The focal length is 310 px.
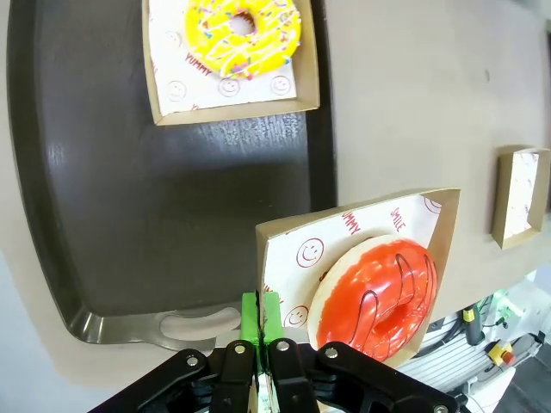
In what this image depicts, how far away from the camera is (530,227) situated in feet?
1.352

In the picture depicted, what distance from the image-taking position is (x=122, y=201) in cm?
26.3

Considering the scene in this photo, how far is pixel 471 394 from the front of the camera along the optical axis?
0.754 m

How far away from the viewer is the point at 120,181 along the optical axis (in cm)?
25.8

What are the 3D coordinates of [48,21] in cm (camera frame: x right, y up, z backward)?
(-20.7, 17.9, -19.7)

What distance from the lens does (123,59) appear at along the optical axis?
0.229 meters

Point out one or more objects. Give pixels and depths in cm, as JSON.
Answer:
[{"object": "yellow donut", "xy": [244, 35], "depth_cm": 21.7}, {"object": "paper-lined box", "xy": [287, 249], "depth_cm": 14.8}]

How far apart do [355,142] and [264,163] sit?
97mm

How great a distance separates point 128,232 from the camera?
272mm

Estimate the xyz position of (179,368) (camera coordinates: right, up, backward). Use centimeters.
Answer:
(-2.9, -4.9, -8.8)

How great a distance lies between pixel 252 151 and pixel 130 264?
0.526 feet

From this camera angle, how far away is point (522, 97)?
0.346 m

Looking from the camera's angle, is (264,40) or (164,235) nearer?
(264,40)

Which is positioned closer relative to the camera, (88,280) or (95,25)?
(95,25)

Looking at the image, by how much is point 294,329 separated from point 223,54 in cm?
19.8

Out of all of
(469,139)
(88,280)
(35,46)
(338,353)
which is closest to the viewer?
(338,353)

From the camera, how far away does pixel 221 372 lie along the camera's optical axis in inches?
3.43

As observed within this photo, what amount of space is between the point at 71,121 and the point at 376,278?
10.68 inches
